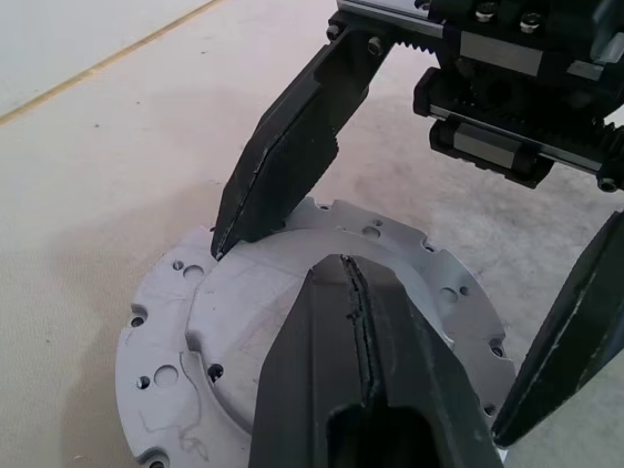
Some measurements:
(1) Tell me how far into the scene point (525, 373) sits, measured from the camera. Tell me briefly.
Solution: Point (525, 373) appears at a camera distance of 3.6 inches.
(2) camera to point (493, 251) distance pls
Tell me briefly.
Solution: The estimated depth of point (493, 251) from the camera is 6.2 inches.
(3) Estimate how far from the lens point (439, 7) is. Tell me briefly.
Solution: Point (439, 7) sits 3.8 inches from the camera.
